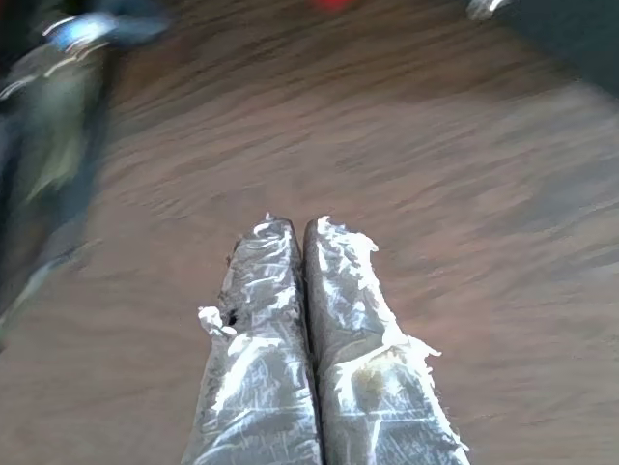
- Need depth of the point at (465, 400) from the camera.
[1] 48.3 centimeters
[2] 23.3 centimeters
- [1] 48.3 centimeters
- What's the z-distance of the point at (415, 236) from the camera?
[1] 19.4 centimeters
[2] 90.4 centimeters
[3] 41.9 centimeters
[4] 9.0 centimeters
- [3] 41.9 centimeters
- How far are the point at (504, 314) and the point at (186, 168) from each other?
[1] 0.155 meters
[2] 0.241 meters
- [2] 0.241 meters
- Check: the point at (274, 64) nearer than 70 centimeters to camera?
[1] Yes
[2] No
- [1] Yes
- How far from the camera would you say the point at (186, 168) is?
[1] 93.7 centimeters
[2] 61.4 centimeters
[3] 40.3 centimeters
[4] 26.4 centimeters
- [3] 40.3 centimeters
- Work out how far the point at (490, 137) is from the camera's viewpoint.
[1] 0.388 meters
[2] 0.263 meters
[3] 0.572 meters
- [1] 0.388 meters
